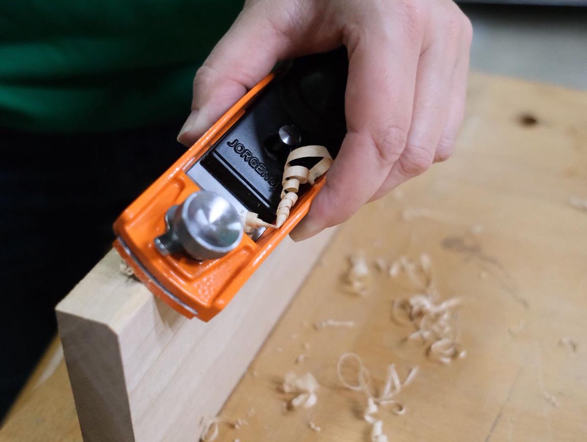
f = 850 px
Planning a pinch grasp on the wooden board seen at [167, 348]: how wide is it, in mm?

roughly 81 mm

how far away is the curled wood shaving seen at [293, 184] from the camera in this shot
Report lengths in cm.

roughly 35.5 cm

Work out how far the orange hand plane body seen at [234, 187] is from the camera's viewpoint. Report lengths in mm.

roughly 349 mm

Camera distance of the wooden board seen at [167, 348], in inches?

roughly 13.6 in

